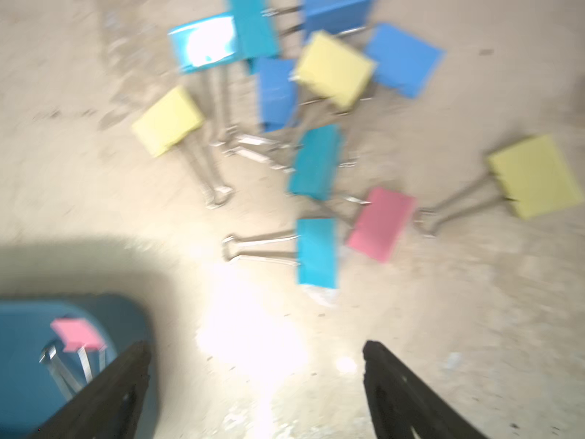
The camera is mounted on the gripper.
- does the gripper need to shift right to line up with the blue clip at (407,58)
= Yes.
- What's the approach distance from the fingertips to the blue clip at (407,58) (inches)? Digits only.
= 6.2
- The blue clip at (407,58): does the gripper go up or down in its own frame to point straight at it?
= up
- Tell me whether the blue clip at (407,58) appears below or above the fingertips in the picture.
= Above.
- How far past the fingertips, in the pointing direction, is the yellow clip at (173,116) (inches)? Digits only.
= 6.5
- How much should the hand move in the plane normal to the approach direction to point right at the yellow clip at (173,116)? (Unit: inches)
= 2.9 left, 2.6 up
